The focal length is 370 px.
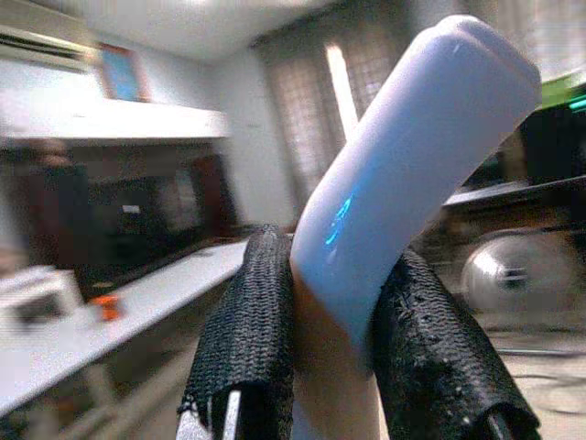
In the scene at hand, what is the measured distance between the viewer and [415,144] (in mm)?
67

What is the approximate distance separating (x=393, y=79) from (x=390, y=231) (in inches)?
1.16

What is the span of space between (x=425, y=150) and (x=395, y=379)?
40mm

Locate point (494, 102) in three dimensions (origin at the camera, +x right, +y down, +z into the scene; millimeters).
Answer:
(36, -20, 66)

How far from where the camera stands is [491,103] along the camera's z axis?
66mm

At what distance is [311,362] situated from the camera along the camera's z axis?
0.254ft

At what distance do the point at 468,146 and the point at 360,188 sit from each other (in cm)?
2.1

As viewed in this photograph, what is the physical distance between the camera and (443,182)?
0.069 meters

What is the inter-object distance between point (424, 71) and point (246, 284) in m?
0.050

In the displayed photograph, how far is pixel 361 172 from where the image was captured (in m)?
0.069

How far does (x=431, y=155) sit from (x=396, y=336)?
3.3 cm

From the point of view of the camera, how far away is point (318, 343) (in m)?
0.075

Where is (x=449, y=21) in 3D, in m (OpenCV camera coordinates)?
(0.029, -0.037, 0.070)

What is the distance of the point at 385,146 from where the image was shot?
0.068 metres

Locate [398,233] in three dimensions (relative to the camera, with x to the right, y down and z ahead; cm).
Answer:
(2.0, 0.3, 7.0)

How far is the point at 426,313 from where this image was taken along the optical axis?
0.061 metres

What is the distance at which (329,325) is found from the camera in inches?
2.89
